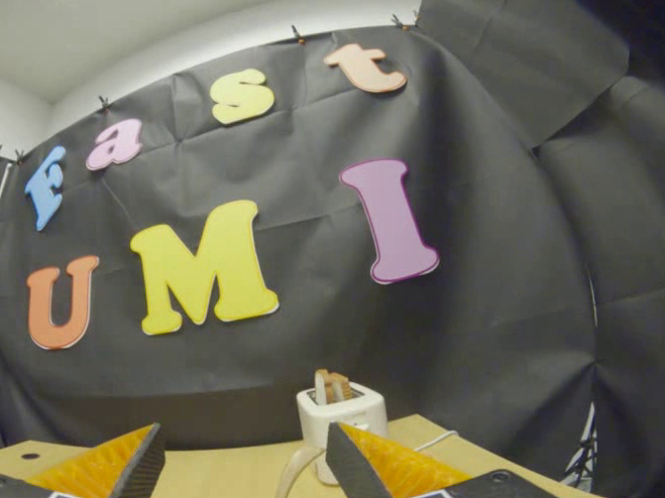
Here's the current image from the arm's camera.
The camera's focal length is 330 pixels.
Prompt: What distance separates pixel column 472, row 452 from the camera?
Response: Close to 456 mm.

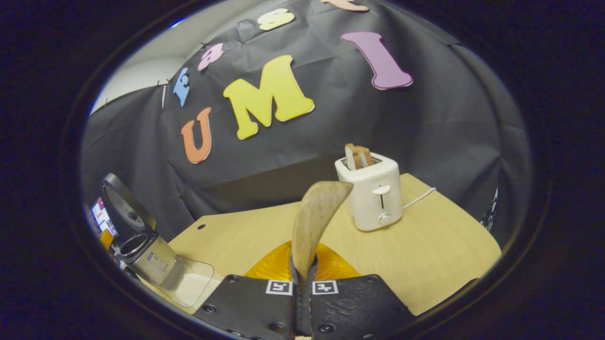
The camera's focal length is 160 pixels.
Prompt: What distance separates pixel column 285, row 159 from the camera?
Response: Close to 591 mm.

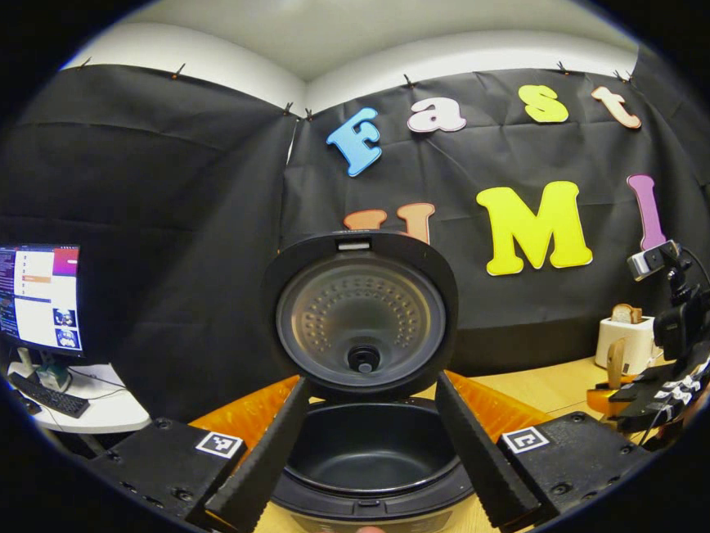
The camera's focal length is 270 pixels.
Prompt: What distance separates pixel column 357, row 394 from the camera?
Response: Close to 295 mm.

